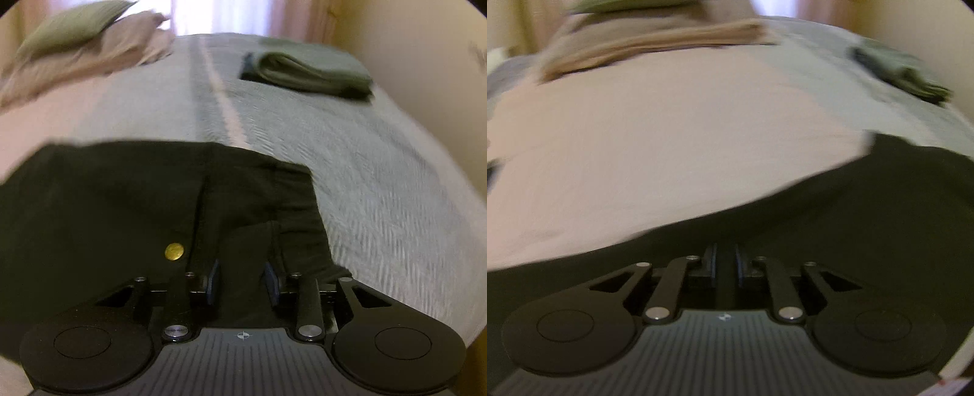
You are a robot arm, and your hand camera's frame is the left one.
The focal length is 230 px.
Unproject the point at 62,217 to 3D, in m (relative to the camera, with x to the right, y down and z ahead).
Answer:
(-0.143, 0.006, 0.133)

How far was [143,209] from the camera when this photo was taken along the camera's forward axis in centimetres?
14.3

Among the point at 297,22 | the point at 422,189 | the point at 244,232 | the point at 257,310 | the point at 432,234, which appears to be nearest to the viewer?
the point at 257,310

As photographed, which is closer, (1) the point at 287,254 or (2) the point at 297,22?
(1) the point at 287,254

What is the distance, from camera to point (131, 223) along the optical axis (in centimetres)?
13.8

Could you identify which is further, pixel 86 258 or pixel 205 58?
pixel 205 58

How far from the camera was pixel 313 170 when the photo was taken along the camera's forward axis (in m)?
0.217

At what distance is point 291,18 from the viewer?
3.829 ft

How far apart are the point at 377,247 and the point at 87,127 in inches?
14.45

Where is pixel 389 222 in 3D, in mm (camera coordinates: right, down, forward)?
(136, 12, 185)

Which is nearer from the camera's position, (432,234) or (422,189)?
(432,234)

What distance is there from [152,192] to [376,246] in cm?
18.0

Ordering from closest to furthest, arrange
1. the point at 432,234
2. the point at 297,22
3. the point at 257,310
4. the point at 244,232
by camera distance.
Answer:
the point at 257,310
the point at 244,232
the point at 432,234
the point at 297,22

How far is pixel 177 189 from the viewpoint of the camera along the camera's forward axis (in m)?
0.152

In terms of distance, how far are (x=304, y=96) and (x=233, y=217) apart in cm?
32.0

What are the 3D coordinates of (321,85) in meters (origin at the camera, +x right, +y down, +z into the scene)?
(0.149, -0.248, 0.383)

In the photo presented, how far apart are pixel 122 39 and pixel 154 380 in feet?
2.500

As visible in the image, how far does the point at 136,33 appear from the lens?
45.7 centimetres

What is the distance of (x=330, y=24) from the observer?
116.8 cm

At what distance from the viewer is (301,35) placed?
1262 mm

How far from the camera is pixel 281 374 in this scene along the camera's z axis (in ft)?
0.137

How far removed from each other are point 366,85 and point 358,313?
51.4 centimetres

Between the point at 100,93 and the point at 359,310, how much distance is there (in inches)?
19.02
